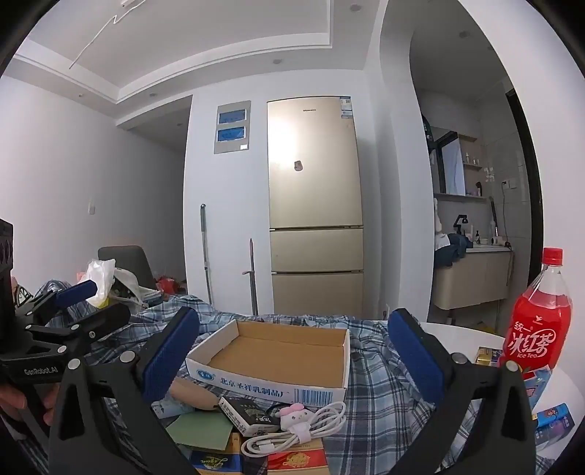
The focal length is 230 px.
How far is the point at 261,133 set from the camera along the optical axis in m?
1.72

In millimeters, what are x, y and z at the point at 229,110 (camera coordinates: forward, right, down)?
(1739, -571, -1222)

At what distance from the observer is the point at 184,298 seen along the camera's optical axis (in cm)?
57.2

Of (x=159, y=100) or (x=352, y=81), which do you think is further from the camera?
(x=159, y=100)

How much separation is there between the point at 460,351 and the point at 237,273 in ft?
5.63

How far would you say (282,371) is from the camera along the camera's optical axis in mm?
329

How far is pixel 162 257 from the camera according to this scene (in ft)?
10.09

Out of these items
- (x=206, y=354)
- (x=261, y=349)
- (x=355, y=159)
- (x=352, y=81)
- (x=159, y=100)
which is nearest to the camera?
(x=206, y=354)

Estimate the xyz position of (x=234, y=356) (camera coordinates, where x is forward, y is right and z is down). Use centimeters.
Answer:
(36.9, -10.6, 20.8)

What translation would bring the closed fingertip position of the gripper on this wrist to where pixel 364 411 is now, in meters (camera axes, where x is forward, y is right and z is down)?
(0.091, 0.093, 0.181)

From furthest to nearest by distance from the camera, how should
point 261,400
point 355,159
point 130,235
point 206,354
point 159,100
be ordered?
point 130,235 → point 159,100 → point 355,159 → point 206,354 → point 261,400

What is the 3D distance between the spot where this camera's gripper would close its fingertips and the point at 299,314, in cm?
120.3

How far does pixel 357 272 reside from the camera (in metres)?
1.21

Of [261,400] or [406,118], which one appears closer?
[261,400]

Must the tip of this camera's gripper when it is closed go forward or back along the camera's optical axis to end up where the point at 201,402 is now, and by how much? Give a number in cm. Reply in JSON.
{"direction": "forward", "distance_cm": 6.8}

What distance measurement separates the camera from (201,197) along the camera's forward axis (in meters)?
1.83

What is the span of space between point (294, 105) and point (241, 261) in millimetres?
1254

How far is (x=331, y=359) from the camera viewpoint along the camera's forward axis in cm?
36.0

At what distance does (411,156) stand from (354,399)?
1.38m

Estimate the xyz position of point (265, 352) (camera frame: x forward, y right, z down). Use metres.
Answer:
(0.391, -0.050, 0.206)

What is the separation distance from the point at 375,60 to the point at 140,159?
3.11 metres

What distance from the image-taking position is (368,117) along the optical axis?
1615 millimetres

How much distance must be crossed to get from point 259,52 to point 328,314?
6.834ft

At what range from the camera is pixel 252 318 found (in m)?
0.53

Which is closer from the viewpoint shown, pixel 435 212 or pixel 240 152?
pixel 435 212

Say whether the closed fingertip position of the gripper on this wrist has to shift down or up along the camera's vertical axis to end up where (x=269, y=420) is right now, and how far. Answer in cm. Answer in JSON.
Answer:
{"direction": "down", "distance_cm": 16.3}

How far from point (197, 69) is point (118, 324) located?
7.443ft
